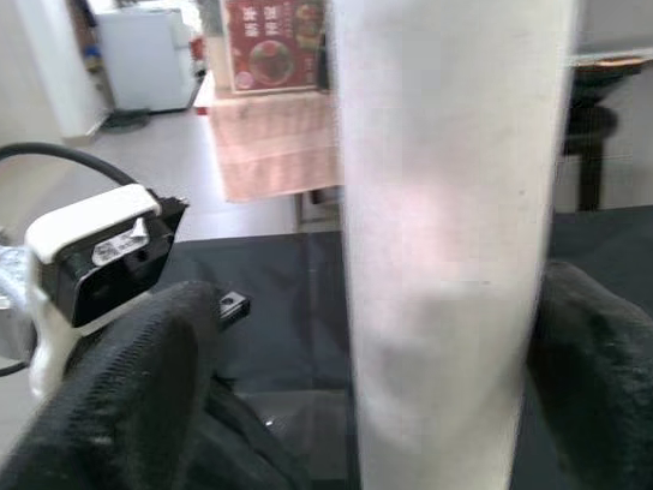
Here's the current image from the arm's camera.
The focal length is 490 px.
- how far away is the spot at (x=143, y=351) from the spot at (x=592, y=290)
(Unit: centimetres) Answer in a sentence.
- Between the spot at (x=592, y=290) and the spot at (x=143, y=351), the distance is 7.1 centimeters.
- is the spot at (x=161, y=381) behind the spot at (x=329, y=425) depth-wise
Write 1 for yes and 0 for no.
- 0
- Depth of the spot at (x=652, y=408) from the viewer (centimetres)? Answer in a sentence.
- The range from the camera to the spot at (x=652, y=408) is 6.0 centimeters.
